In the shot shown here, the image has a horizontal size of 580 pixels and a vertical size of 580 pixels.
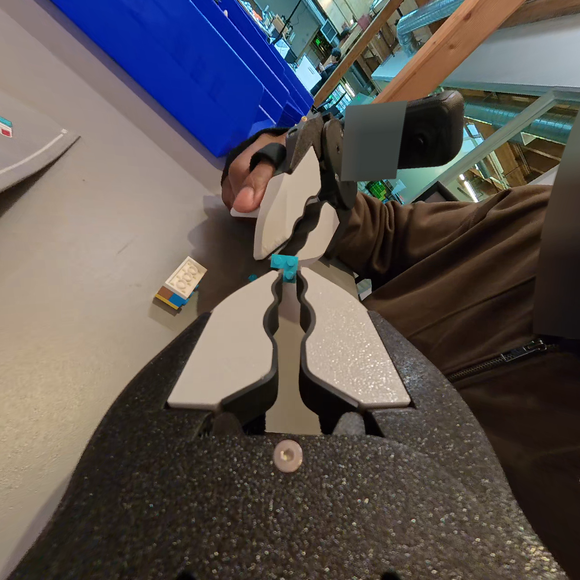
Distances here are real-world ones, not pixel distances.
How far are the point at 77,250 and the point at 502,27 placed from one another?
5.09m

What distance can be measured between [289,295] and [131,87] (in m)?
0.30

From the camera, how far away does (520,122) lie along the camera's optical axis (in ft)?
7.47

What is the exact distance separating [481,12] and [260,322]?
1959 millimetres

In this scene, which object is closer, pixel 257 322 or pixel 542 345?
pixel 257 322

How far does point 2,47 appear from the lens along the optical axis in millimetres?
182

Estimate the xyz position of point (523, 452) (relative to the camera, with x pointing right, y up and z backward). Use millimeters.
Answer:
(198, -138, -206)

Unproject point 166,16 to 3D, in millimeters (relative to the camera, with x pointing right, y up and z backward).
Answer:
(-123, 272, -242)

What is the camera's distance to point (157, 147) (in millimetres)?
249

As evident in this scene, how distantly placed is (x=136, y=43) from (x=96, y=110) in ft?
0.39

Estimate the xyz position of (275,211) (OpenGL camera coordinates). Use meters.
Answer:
(-0.009, 0.047, -0.146)

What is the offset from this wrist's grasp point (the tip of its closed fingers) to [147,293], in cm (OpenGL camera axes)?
(-9.1, -1.2, -1.2)

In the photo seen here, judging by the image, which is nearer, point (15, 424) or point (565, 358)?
point (15, 424)

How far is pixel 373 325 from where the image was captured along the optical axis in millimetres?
89

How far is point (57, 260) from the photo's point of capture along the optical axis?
13.1 cm

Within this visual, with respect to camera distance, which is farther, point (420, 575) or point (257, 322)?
point (257, 322)

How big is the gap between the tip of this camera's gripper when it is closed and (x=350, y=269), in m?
0.35

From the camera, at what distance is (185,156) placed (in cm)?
27.7

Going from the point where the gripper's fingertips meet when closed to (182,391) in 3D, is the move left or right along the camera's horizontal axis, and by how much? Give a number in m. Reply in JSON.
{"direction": "left", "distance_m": 0.028}

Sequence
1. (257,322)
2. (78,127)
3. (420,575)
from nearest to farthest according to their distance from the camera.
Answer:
(420,575) < (257,322) < (78,127)

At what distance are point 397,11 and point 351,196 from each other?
6849mm

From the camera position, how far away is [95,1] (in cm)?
24.8

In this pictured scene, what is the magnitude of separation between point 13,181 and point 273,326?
0.481ft

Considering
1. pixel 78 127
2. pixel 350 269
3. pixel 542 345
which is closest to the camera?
pixel 78 127

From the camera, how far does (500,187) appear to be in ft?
13.50

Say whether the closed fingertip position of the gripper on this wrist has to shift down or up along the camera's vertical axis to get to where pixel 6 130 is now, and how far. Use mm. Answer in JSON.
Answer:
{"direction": "up", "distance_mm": 85}

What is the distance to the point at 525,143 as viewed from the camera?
333.2 cm
